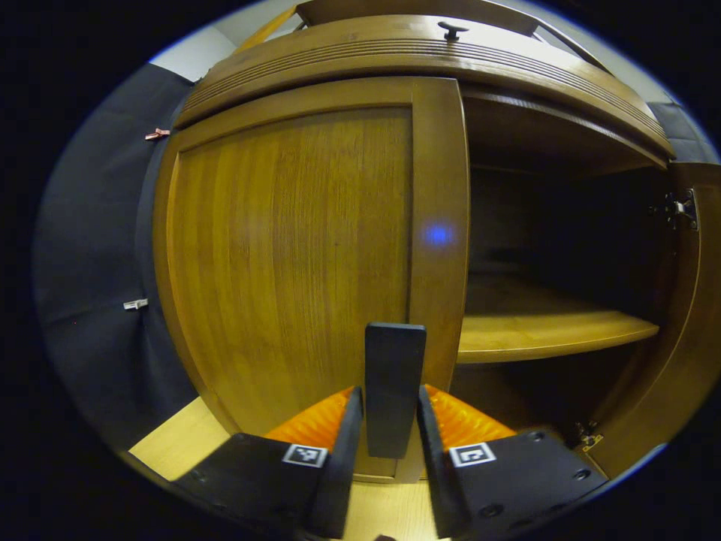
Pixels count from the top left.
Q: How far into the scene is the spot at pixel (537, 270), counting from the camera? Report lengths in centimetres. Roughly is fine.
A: 42 centimetres.
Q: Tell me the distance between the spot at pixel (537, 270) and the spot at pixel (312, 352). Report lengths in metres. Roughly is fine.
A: Somewhere around 0.49 metres.
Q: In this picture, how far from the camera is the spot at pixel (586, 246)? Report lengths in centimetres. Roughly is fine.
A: 26 centimetres, roughly.
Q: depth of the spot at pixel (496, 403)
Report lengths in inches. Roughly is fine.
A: Estimated at 14 inches.
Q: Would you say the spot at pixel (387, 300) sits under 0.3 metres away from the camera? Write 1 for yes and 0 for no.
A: 1
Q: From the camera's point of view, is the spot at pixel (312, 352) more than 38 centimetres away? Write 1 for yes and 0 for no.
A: 0
